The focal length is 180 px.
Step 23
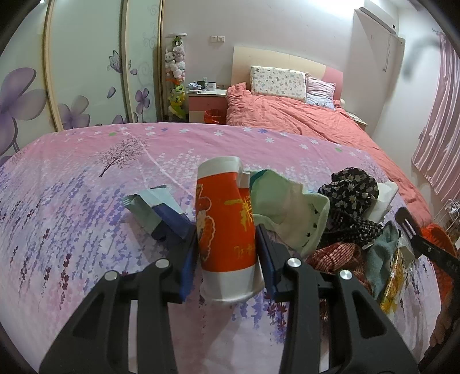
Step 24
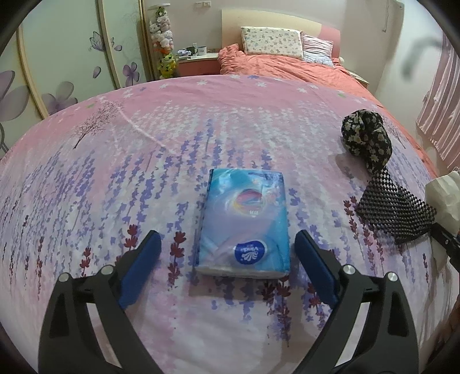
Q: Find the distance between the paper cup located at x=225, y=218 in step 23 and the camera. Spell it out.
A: Four inches.
